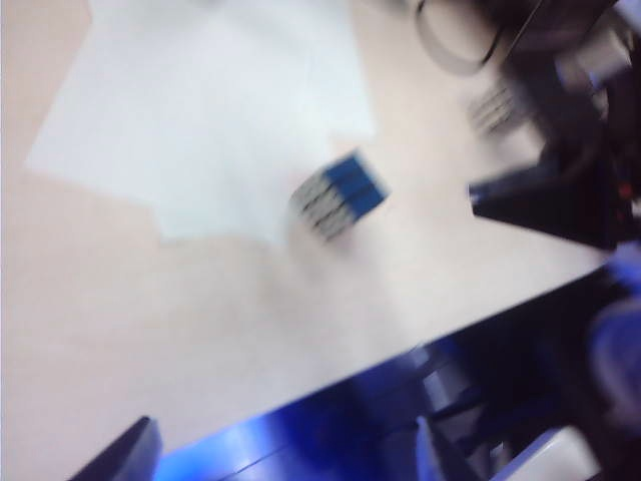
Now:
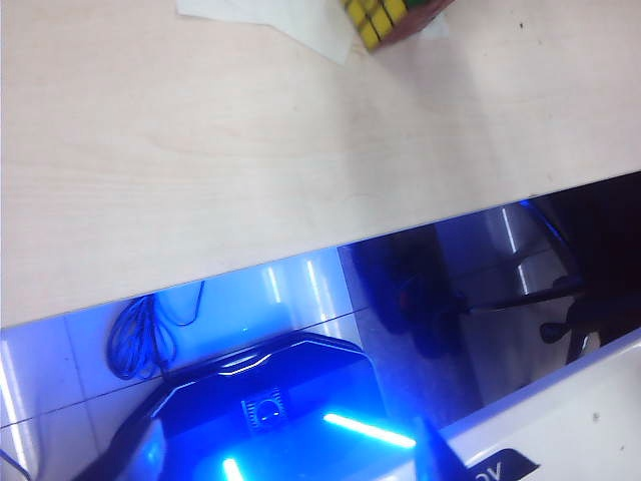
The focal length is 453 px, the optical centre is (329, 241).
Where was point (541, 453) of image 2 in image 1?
out of view
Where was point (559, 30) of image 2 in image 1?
[419, 210]
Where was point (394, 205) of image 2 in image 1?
[304, 373]
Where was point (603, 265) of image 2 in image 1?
[493, 381]
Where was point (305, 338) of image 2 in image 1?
out of view
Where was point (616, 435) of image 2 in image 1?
out of view
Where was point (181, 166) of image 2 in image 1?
[107, 365]
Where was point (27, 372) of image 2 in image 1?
out of view
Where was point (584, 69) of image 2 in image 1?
[442, 238]
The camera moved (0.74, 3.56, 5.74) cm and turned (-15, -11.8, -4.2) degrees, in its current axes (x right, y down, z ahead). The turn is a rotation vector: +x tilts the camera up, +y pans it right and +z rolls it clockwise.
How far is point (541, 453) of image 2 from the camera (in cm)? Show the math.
Same point in image 1: out of view, so can't triangulate
Estimated depth: about 35.0 cm
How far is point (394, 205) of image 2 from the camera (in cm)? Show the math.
Same point in image 1: (304, 373)
Lens distortion: small
Without the rotation = (304, 373) rotated by (15, 11.8, 4.2) degrees = (392, 252)
Shift in y = 252 - 205 = 47 px
Pixels from centre = 252 - 241 = 11 px
Depth = (focal length * move down - pixels from centre * move ahead) / shift = (453 * 3.56 - 11 * 5.74) / 47 = (1612.68 - 63.14) / 47 = 1549.54 / 47 = 33.0 cm
